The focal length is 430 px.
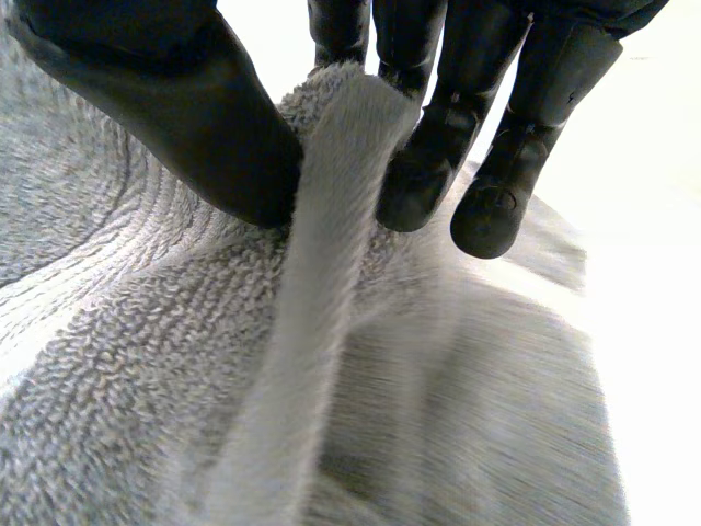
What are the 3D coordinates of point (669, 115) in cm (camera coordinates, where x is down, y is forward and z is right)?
(-18.7, 55.4, 41.9)

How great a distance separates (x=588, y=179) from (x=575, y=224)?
113 mm

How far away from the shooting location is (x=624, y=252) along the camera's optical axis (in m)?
0.366

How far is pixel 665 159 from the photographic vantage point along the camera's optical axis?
500 mm

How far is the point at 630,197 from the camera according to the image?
0.441 metres

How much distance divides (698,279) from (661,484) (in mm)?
231

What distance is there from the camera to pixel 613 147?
1.674 feet

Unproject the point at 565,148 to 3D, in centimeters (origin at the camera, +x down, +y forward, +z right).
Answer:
(-13.0, 50.1, 25.6)

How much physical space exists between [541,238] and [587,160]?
8.71 inches

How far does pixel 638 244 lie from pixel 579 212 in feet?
0.185

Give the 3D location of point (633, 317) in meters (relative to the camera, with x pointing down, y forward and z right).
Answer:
(0.039, 0.286, 0.192)

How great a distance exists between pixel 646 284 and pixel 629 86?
395 millimetres

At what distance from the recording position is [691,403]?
25.1 centimetres

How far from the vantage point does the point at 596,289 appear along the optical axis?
295 millimetres

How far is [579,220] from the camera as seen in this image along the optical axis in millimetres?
381

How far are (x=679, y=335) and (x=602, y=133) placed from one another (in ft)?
1.082

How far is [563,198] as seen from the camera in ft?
1.332

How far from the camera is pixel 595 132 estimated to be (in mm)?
528
